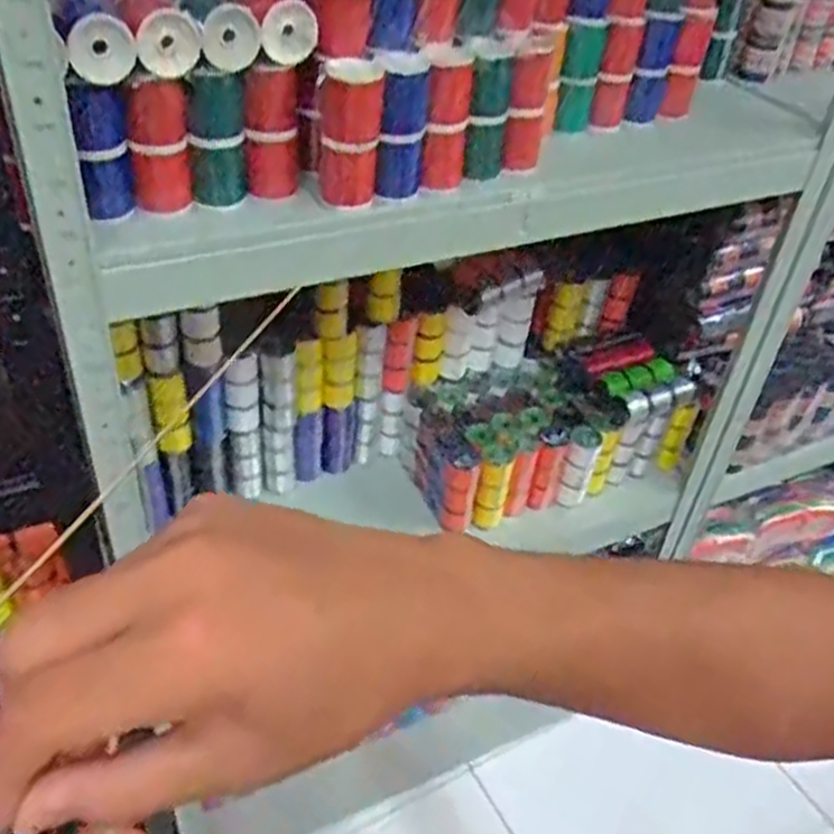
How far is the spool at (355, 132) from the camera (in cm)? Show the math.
Opposite edges: (354, 58), (341, 208)
Real size ≈ 12.0 cm
Size in the image = √((354 - 341)² + (208 - 58)²) = 151 px
Focal length ≈ 850 px
Depth = focal length × real size / size in the image = 850 × 12.0 / 151 = 67.5 cm
